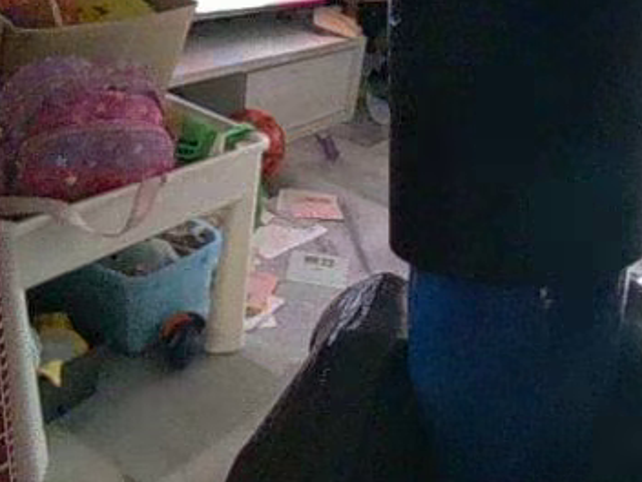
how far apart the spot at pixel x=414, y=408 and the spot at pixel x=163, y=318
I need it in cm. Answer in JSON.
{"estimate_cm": 124.7}
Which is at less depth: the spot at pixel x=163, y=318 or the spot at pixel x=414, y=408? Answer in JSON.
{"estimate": "spot at pixel x=414, y=408"}
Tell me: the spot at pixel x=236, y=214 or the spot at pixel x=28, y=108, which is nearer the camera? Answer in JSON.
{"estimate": "spot at pixel x=28, y=108"}
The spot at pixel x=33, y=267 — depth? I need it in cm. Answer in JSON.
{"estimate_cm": 88.8}
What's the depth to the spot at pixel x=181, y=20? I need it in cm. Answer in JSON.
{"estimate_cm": 114.2}
